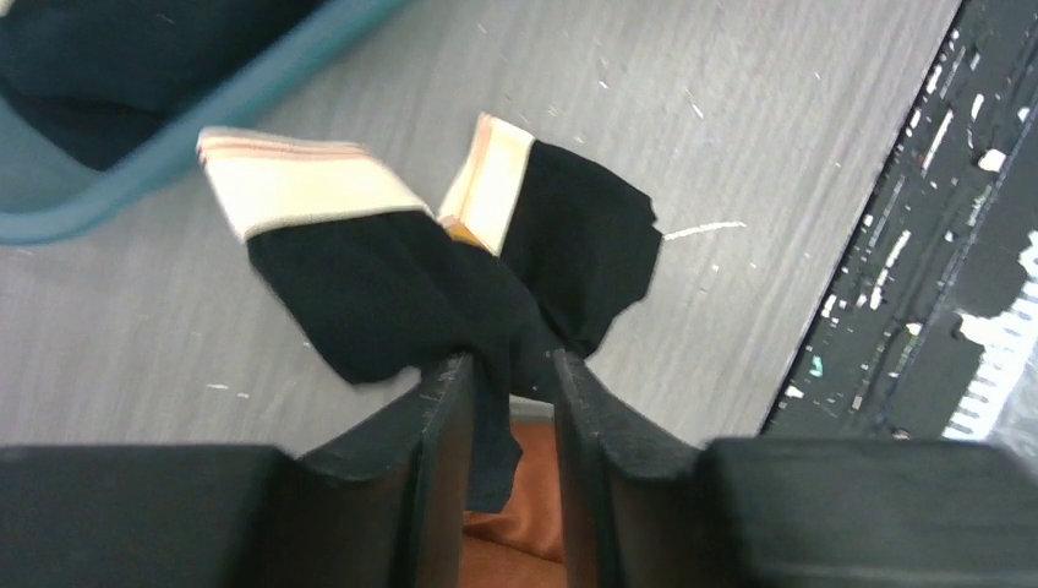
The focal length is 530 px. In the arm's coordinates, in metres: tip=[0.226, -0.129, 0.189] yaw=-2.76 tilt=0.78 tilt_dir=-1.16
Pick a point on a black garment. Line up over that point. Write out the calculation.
Black garment: at (109, 61)
Where the gripper would land: (525, 299)
Offset right in the picture ~ -0.192 m
Offset up in the picture ~ 0.119 m
Picture right, in the arm's axes = (cos(yaw), sin(yaw)) = (cos(-2.76), sin(-2.76)) = (-0.928, -0.372)
Picture up, in the arm's axes = (-sin(yaw), cos(yaw)) = (0.372, -0.928)
Move = offset right * picture right + offset up * picture up = -0.192 * (-0.928, -0.372) + 0.119 * (0.372, -0.928) = (0.222, -0.039) m
Goal = tip + move = (0.226, -0.129) + (0.222, -0.039) = (0.448, -0.168) m
Length of the move = sqrt(0.222**2 + (-0.039)**2) = 0.225 m
Lined up before moving (within 0.02 m)? 0.225 >= 0.02, so no
